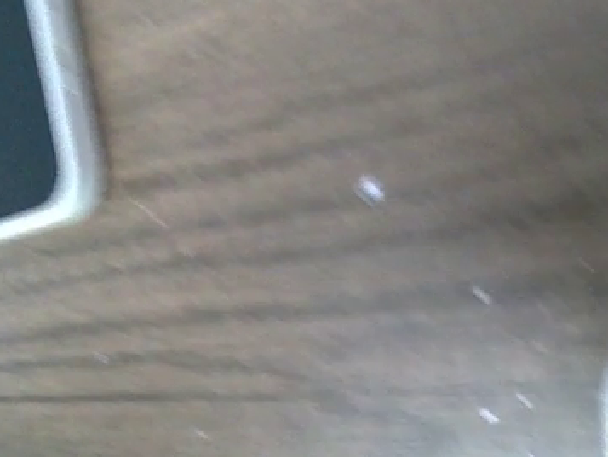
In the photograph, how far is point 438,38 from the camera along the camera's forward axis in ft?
0.481

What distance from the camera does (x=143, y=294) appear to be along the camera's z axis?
19.3 cm

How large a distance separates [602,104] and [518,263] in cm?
3.6

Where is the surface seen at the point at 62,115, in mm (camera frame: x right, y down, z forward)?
(-65, -30, 189)

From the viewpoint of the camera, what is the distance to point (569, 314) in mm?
134

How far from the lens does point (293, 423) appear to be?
0.170 meters

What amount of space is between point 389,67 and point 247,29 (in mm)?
40

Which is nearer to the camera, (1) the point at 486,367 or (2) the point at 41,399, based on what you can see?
(1) the point at 486,367

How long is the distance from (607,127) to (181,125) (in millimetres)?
107

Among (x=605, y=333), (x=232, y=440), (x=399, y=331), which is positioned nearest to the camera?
(x=605, y=333)

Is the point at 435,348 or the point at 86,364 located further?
the point at 86,364

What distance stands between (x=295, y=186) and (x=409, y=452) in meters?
0.070

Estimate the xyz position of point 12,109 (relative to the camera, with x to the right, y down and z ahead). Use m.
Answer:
(-0.081, -0.033, 0.198)

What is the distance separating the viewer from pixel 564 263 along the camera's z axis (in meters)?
0.134

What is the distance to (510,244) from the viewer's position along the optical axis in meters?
0.140

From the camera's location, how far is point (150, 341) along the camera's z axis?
0.633 feet

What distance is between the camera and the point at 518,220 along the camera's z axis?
0.455 ft

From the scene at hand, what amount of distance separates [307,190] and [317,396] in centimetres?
5.2

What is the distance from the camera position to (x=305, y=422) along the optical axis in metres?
0.168

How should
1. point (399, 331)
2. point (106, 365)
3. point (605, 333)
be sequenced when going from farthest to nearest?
point (106, 365), point (399, 331), point (605, 333)

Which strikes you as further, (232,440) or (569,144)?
(232,440)

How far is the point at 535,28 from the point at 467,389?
78mm

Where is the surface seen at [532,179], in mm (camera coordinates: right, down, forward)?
(48, -10, 137)
